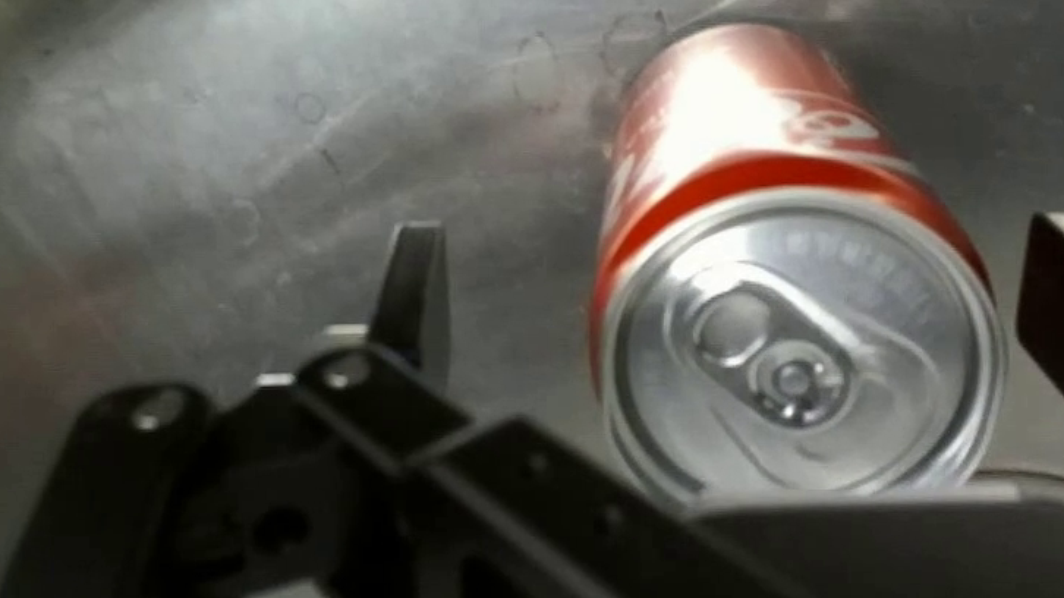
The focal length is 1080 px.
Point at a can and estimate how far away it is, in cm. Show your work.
Location: (793, 315)
Edge pixels: (599, 270), (972, 247)
Size in the image = √((972 - 599)² + (270 - 247)²) = 374 px
True size ≈ 5.0 cm
Depth = focal length × true size / size in the image = 1080 × 5.0 / 374 = 14.4 cm
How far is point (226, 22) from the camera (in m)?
0.244
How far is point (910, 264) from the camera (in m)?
0.143
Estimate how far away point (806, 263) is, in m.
0.145
